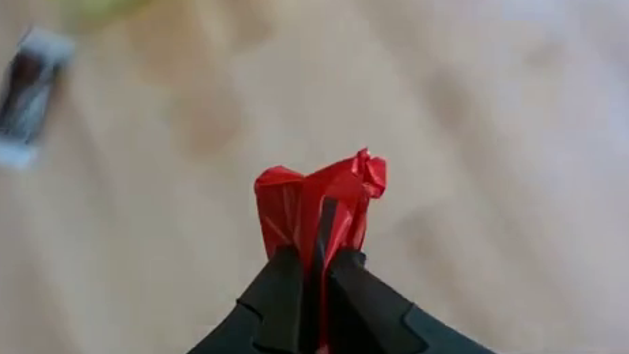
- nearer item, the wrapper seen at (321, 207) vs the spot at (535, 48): the wrapper seen at (321, 207)
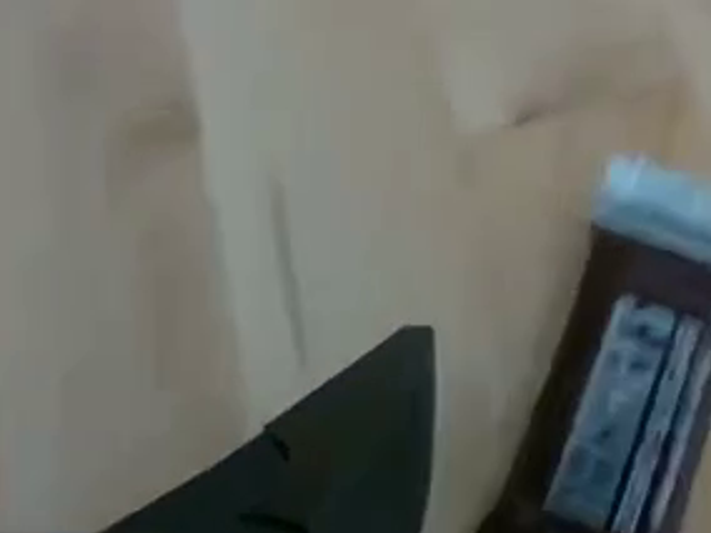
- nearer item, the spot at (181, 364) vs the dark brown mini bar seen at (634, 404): the dark brown mini bar seen at (634, 404)
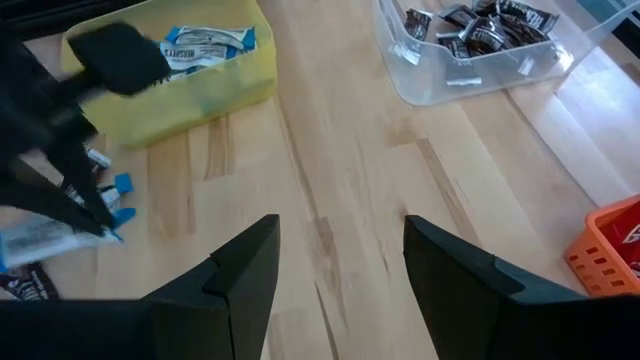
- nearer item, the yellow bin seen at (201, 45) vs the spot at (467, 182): the spot at (467, 182)
